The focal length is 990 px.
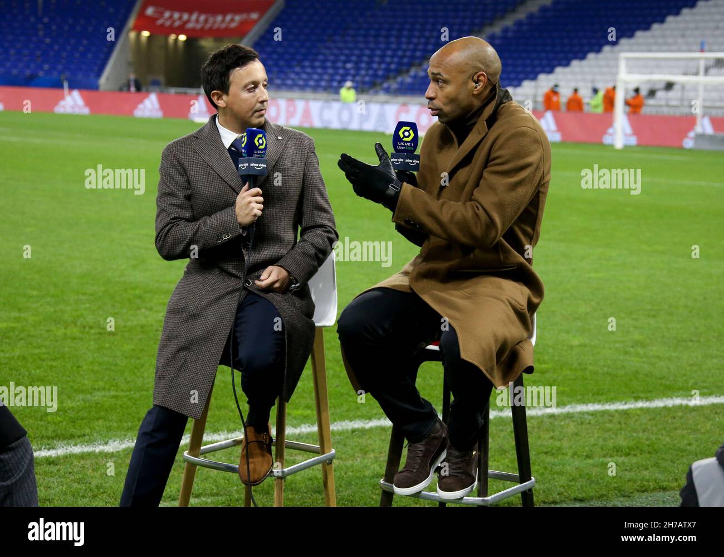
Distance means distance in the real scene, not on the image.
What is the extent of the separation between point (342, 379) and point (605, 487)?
81.2 inches

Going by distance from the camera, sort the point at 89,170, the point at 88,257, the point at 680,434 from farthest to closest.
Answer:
the point at 89,170 > the point at 88,257 > the point at 680,434

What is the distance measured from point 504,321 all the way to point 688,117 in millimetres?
25570

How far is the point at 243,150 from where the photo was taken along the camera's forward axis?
139 inches

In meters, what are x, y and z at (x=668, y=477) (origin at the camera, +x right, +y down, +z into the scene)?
(1.36, 0.88, 4.40)

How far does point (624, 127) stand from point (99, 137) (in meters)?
14.1

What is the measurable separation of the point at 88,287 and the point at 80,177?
7.37 m

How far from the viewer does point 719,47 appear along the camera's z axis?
33625 millimetres

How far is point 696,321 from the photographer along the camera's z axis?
7508 mm

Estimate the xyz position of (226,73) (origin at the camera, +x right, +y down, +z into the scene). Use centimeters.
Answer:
(-53, -80, 387)

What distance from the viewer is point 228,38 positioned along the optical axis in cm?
4872

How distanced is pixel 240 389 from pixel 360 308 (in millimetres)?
2333

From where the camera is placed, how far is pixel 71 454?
4508 mm

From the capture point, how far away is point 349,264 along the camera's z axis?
378 inches

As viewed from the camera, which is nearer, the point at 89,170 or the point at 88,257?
the point at 88,257

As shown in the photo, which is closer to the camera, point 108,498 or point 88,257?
point 108,498

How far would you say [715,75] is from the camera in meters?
32.7

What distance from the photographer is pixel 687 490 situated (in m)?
2.08

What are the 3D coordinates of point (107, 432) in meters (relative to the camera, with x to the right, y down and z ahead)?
(-1.25, 0.75, 4.83)

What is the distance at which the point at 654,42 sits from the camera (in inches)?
1409

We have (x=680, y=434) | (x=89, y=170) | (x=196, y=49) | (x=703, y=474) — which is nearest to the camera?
(x=703, y=474)

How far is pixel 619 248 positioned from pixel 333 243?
7.50 meters

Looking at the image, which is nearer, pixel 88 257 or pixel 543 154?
pixel 543 154
